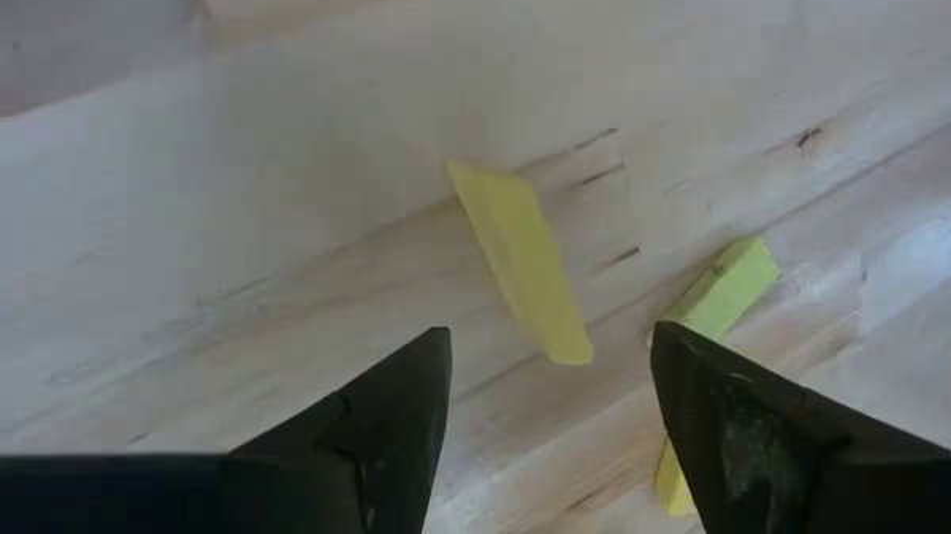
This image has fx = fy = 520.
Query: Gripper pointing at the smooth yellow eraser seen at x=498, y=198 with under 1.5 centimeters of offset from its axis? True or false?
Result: False.
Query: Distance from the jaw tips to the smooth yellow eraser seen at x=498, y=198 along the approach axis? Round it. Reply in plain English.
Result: Along the tool axis, the smooth yellow eraser seen at x=498, y=198 sits beyond the tool tip by 2 centimeters.
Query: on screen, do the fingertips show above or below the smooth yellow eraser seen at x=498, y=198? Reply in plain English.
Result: The fingertips appear below the smooth yellow eraser seen at x=498, y=198 in the image.
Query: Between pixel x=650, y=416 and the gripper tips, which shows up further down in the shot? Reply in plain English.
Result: Pixel x=650, y=416 is further down in the shot.
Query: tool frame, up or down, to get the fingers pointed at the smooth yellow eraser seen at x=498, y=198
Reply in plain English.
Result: In the tool frame, the vertical direction toward the smooth yellow eraser seen at x=498, y=198 is up.
